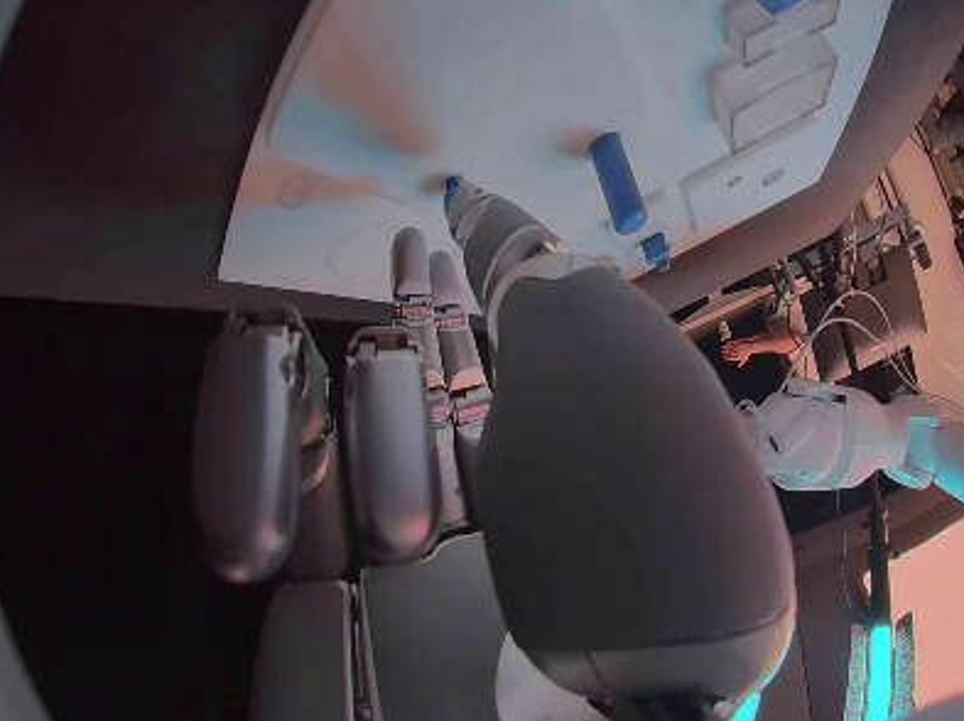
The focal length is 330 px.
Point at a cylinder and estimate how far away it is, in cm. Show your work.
Pixel: (609, 155)
Edges: (602, 135), (634, 232)
Size in pixels = sqrt((634 - 602)^2 + (232 - 135)^2) = 102 px
Real size: about 4.1 cm
Distance from the camera = focal length * real size / size in pixels = 330 * 4.1 / 102 = 13.3 cm
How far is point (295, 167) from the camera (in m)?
0.117
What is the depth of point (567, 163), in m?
0.175
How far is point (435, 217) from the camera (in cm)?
18.3
